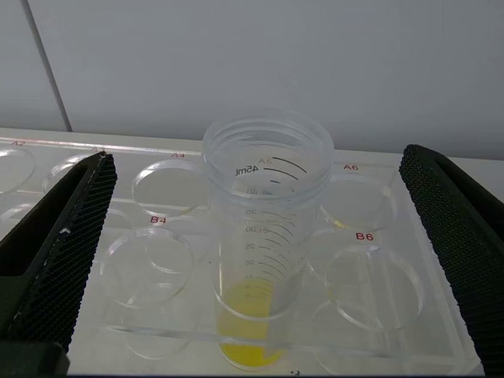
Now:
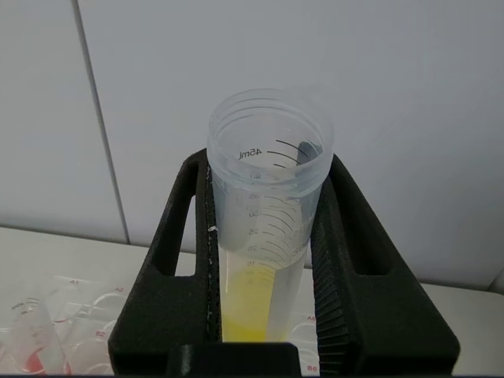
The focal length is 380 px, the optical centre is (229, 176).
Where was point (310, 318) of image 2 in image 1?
[332, 202]
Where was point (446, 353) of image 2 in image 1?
on the gripper
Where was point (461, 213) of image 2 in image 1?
out of view
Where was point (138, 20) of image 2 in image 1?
out of view
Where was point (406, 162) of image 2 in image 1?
out of view
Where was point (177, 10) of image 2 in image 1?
out of view
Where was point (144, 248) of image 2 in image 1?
[90, 135]
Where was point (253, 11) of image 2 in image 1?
out of view
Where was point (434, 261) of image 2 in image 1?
[498, 128]
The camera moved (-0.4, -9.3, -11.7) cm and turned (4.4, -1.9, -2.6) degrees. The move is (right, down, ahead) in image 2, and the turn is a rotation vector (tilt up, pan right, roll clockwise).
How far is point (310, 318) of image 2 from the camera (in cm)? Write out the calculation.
In image 1: (332, 202)
Lens distortion: small
With the camera's turn undone = (332, 202) rotated by (-4.4, 1.9, 2.6) degrees = (345, 237)
Shift in y = 237 - 318 = -81 px
Pixels from centre = 237 - 176 = 61 px
Depth = (focal length * move down - pixels from centre * move ahead) / shift = (380 * (-9.3) - 61 * (-11.7)) / (-81) = (-3534 - (-713.7)) / (-81) = -2820.3 / (-81) = 34.8 cm
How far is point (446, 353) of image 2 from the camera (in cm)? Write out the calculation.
In image 1: it moves with the camera, so can't triangulate
Depth by eye: about 6.5 cm
